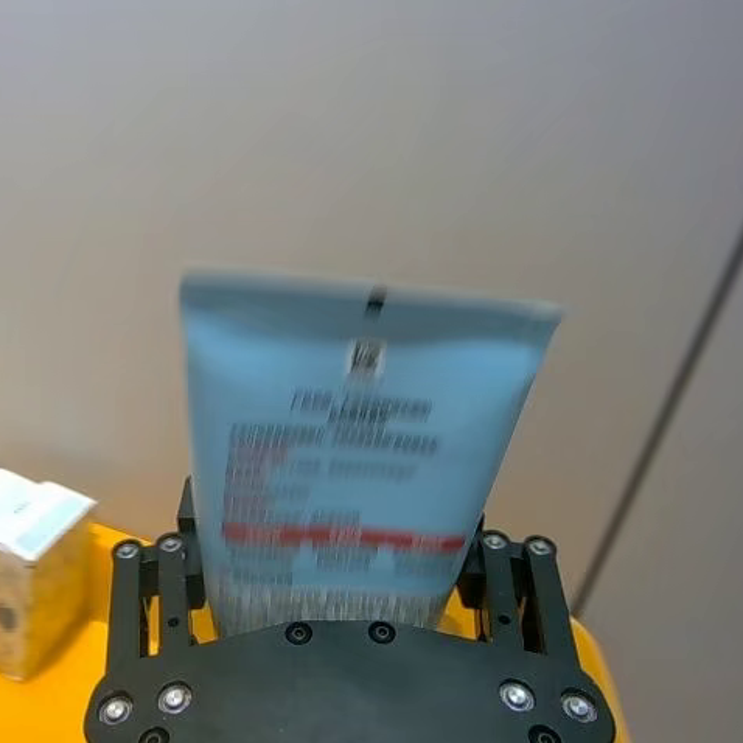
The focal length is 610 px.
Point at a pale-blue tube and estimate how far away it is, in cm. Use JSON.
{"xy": [355, 408], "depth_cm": 12.3}
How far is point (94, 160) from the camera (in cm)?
32.0
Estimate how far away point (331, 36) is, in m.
0.266
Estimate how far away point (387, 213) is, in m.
0.287
